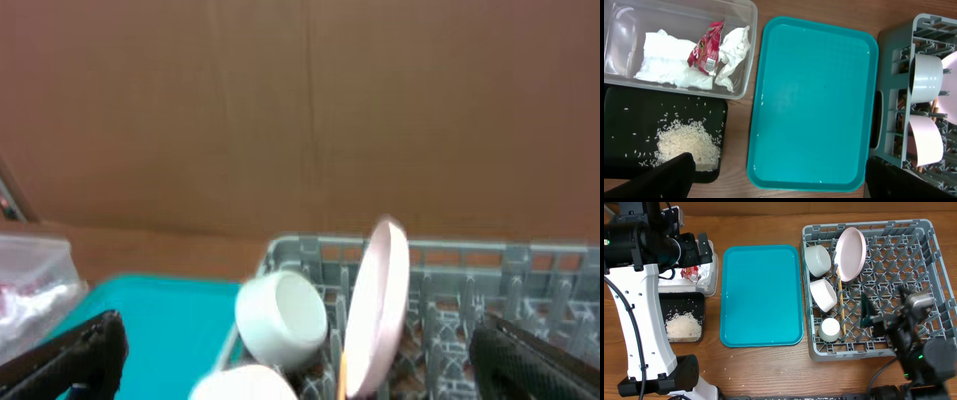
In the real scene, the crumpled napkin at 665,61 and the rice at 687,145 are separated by 189 mm, point to point.
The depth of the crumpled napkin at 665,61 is 378 mm.
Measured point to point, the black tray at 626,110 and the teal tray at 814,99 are 424 mm apart.
